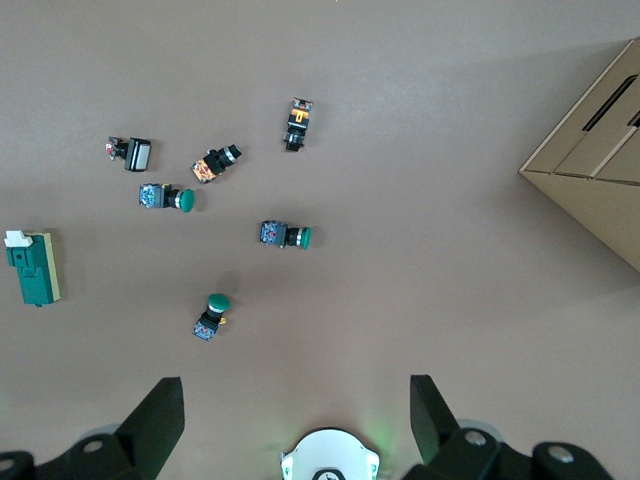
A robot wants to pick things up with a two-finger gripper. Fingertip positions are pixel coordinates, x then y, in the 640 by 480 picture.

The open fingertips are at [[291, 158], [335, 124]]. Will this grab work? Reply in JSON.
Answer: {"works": false, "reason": "slips"}

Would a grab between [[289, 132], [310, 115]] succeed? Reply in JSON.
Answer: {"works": false, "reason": "too_narrow"}

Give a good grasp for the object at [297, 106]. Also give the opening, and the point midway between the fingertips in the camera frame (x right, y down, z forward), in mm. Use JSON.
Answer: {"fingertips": [[282, 122], [313, 129]], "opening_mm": 49, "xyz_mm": [-37, -179, 599]}

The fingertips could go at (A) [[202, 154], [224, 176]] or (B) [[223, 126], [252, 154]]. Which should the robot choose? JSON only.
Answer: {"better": "A", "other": "slips"}

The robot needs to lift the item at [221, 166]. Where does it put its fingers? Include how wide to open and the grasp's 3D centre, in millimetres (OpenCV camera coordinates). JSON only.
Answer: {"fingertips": [[207, 147], [230, 175]], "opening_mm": 55, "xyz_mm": [-165, -128, 616]}

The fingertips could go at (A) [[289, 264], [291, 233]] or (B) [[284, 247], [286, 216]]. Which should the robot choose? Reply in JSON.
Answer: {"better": "B", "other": "finger_hits_object"}

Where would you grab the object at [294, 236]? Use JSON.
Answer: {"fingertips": [[284, 249], [288, 215]]}

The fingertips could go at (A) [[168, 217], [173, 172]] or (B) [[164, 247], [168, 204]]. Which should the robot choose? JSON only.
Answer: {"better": "A", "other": "finger_hits_object"}

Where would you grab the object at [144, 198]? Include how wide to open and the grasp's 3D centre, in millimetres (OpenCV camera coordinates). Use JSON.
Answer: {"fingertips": [[169, 212], [172, 178]], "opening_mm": 55, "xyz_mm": [-246, -75, 628]}

